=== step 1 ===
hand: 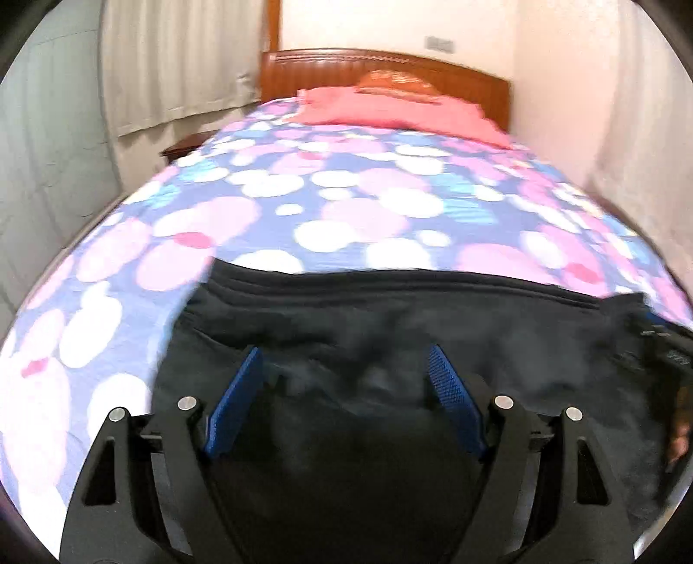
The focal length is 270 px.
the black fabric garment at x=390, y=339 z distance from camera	19 cm
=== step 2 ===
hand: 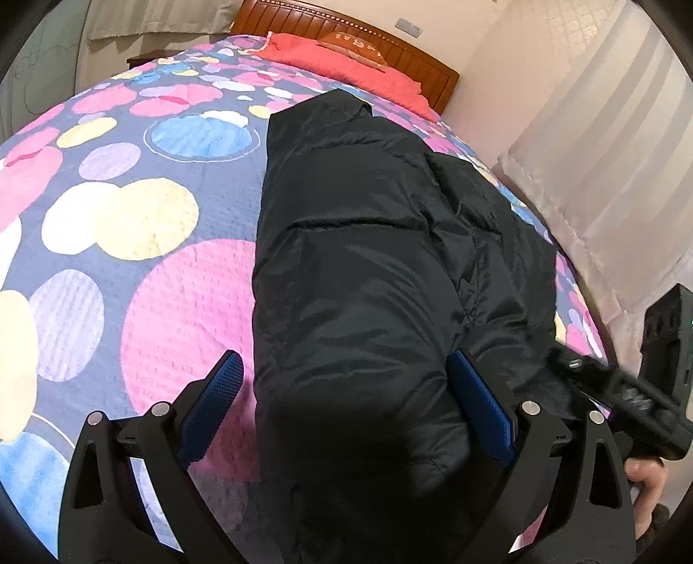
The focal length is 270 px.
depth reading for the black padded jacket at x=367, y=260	12 cm
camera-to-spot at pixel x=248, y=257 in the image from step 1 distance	29 cm
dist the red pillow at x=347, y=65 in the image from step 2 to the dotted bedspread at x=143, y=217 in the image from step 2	123 cm
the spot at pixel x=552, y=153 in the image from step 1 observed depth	86 cm
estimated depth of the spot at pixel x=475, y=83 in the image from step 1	109 cm
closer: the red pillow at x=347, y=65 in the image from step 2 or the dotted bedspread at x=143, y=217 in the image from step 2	the dotted bedspread
